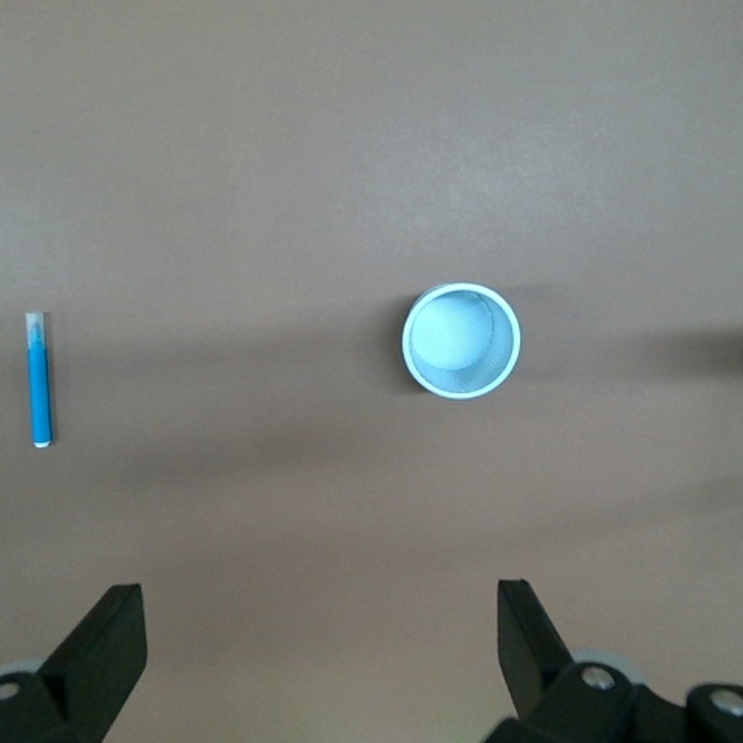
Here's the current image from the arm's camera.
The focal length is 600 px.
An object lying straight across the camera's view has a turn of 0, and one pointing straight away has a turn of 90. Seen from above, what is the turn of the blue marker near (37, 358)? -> Around 88 degrees.
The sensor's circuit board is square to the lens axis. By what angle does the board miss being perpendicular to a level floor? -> Around 79 degrees.
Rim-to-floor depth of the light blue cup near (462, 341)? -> Around 9.1 centimetres.
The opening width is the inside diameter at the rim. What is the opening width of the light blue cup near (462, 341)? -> Around 8.2 centimetres.
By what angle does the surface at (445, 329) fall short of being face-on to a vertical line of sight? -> Around 1 degree.
